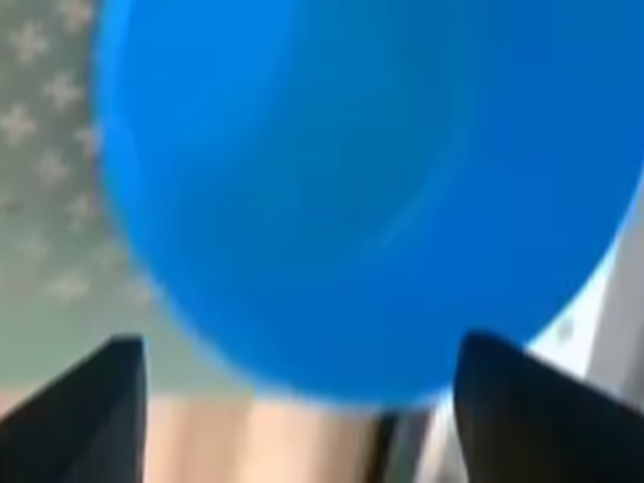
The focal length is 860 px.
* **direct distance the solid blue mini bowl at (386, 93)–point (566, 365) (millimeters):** 108
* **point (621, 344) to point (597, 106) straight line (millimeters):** 329
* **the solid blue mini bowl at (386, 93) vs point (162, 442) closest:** solid blue mini bowl at (386, 93)
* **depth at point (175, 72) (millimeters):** 174
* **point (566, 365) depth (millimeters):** 260
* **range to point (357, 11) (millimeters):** 191
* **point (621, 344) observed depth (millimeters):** 488
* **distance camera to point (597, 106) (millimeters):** 188
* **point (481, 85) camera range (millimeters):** 202
